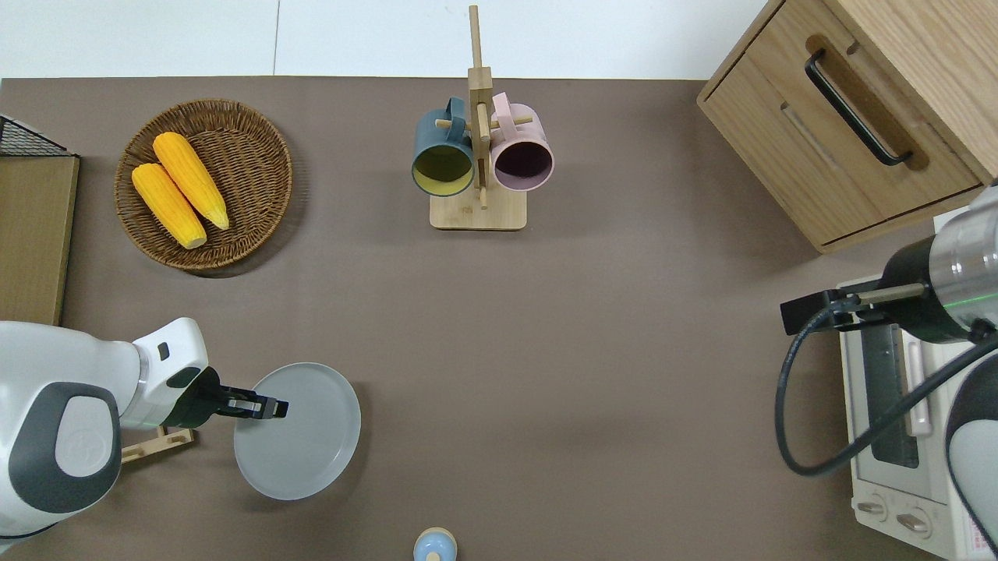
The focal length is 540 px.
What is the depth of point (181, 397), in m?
0.59
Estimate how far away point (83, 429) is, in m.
0.46
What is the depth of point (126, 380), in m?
0.53
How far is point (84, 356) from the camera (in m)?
0.50
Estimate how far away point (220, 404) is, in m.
0.63
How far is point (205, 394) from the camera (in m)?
0.61
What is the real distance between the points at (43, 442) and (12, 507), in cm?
5.1
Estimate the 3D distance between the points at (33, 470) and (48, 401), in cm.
5.6
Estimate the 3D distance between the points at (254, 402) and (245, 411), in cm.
5.0
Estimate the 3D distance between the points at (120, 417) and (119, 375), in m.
0.04
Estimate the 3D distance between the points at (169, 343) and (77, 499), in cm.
16.5
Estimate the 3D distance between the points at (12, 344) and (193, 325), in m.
0.15
